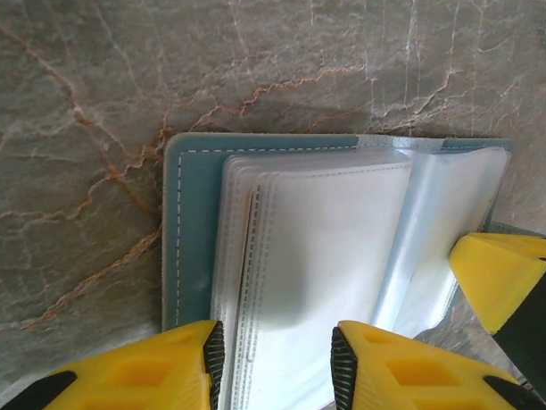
Work out how far the point at (443, 333) is from the camera's viewpoint. In cm, please. Format: JSON
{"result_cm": 21.3}
Work out how far the point at (473, 171) is from the camera's viewpoint. In cm, please. Format: JSON
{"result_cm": 13.9}
Work out how far the point at (15, 226) is from the camera's viewpoint. In cm, please. Format: JSON
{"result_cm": 7.1}
Work out how far the point at (361, 49) is from the camera's viewpoint. In cm, please. Format: JSON
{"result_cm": 9.9}
